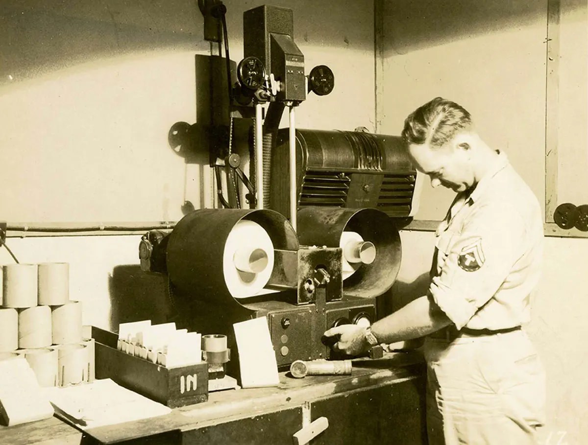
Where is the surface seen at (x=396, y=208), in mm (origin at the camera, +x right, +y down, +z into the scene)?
(530, -74, 3211)

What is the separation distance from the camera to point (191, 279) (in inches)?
88.4

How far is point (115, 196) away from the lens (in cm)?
281

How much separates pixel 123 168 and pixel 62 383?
104cm

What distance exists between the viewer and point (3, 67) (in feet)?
8.31

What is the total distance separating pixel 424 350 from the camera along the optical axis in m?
2.32

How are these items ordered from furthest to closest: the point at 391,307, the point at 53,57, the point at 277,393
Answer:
1. the point at 391,307
2. the point at 53,57
3. the point at 277,393

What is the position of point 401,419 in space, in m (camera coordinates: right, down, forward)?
(0.40, 0.74, 2.33)

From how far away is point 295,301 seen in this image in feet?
7.66

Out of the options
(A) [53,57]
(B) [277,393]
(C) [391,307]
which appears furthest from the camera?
(C) [391,307]

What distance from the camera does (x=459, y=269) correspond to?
1985 mm

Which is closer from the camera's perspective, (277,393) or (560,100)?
(277,393)

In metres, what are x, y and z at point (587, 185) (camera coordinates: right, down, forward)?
(1.24, -0.16, 2.61)

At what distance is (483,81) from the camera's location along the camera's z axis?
121 inches

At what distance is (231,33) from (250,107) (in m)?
0.45

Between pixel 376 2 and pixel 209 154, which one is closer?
pixel 209 154

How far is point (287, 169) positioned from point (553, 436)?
1679 mm

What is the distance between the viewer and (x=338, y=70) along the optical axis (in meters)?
3.60

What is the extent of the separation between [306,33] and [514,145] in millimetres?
1317

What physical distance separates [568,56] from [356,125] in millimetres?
1271

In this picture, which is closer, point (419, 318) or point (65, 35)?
point (419, 318)

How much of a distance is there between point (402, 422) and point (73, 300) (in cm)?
138

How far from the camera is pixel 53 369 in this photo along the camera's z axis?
85.1 inches
